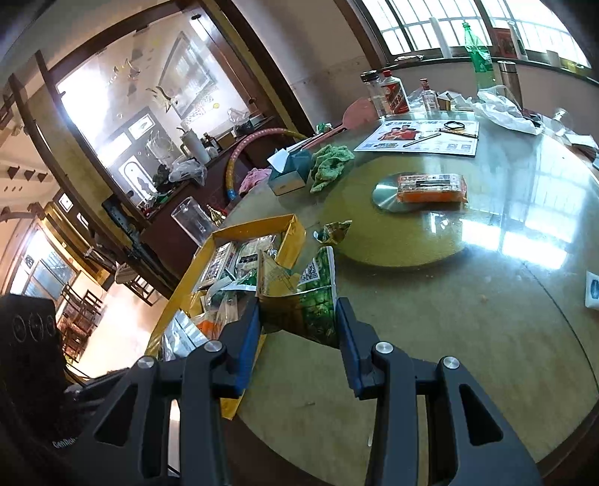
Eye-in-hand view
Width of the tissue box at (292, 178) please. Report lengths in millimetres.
The tissue box at (292, 178): about 91 mm.
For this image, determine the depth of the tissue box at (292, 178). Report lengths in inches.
It's about 21 in away.
